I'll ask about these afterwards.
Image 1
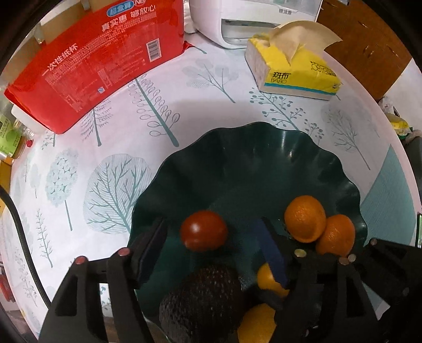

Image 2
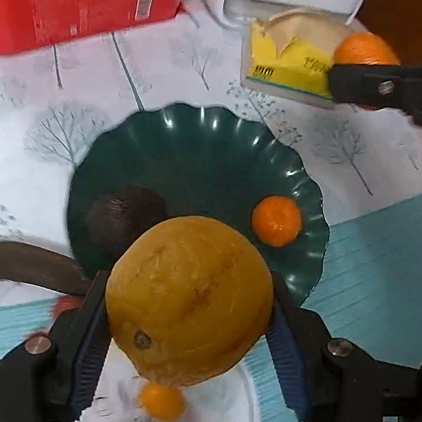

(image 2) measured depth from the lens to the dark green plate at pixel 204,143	0.360 meters.
